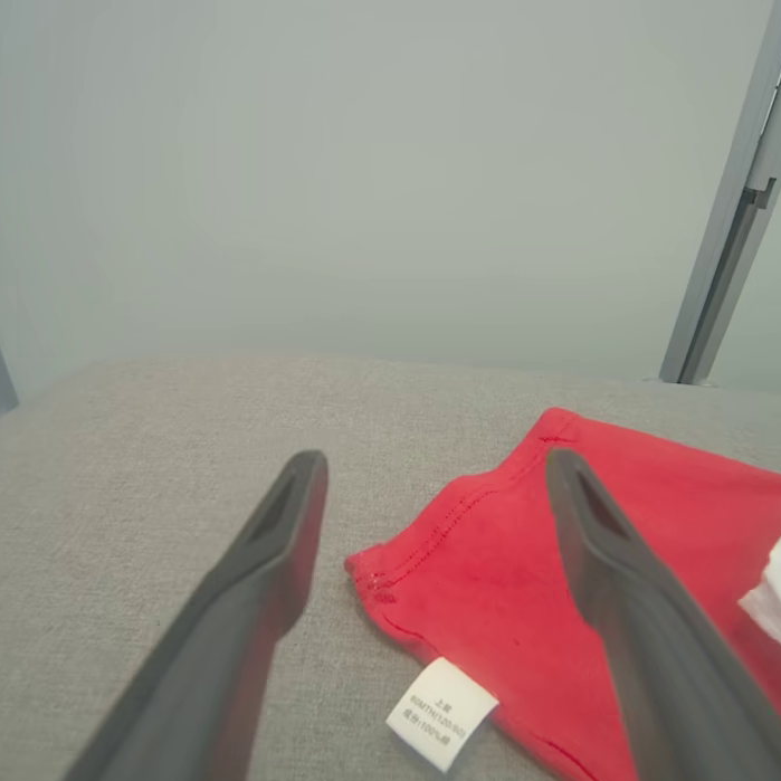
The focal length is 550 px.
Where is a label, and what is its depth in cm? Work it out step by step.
Position in the image: (440, 713)
Opposite edges: (408, 687), (469, 735)
Size in the image = √((469 - 408)² + (735 - 687)²) = 78 px
Physical size ≈ 2.5 cm
Distance from the camera = focal length × physical size / size in the image = 550 × 2.5 / 78 = 17.6 cm
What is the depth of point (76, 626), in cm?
21.0
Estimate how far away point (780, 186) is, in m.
0.617
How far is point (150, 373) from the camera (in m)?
0.403
